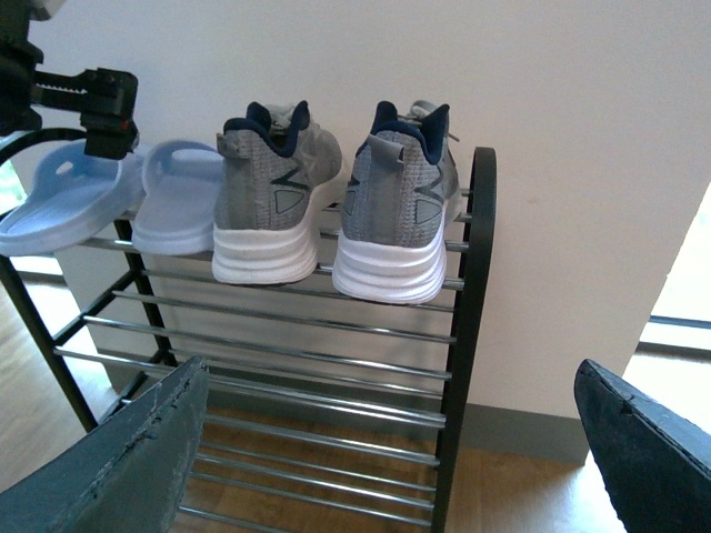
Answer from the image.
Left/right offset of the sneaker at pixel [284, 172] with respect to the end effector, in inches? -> left by 2.4
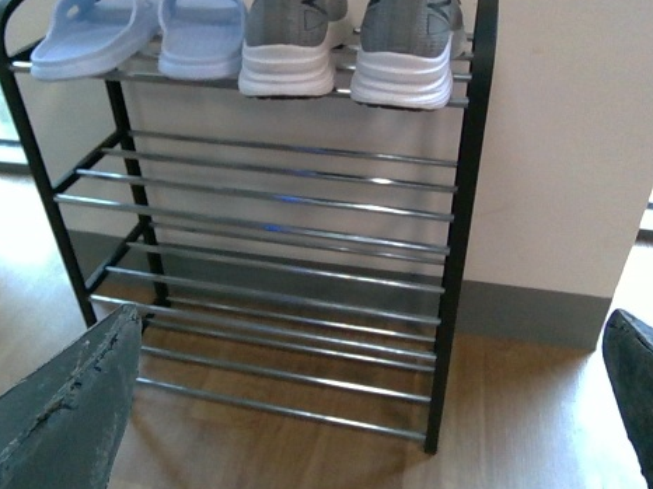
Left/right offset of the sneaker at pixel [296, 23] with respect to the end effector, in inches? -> left by 1.4
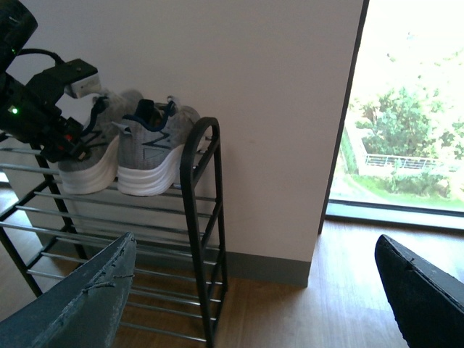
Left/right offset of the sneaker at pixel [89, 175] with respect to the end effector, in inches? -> left by 8.1
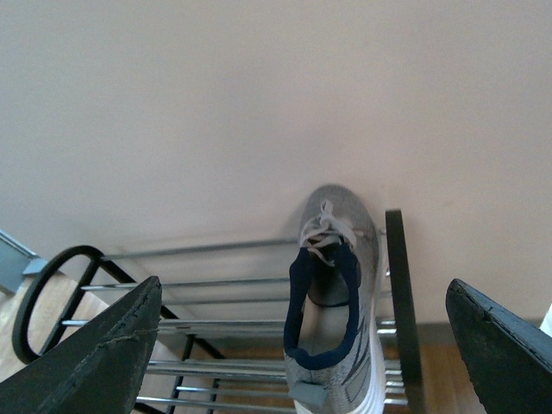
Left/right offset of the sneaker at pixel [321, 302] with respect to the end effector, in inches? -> right by 1.3
